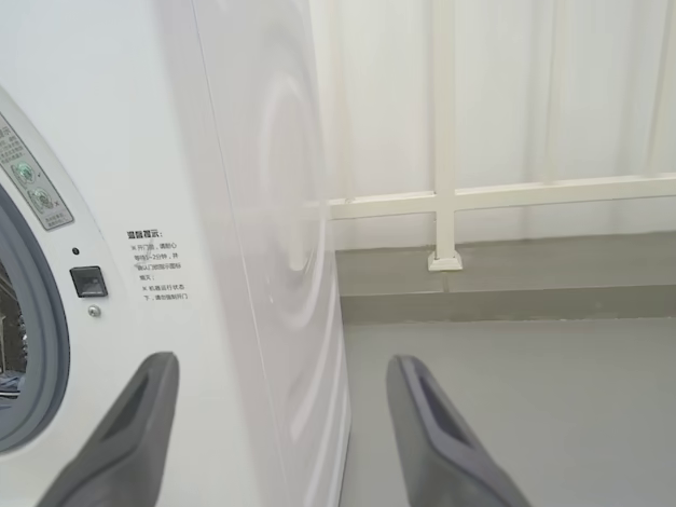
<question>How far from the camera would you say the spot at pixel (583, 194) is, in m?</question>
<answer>1.213 m.</answer>
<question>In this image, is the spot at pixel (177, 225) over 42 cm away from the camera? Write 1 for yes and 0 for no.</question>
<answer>0</answer>
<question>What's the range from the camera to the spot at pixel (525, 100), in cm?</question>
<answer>119.9 cm.</answer>
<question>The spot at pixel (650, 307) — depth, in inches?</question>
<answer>43.9 in.</answer>
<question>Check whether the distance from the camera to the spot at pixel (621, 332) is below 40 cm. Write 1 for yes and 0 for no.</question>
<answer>0</answer>
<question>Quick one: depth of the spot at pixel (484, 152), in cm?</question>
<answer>124.6 cm.</answer>
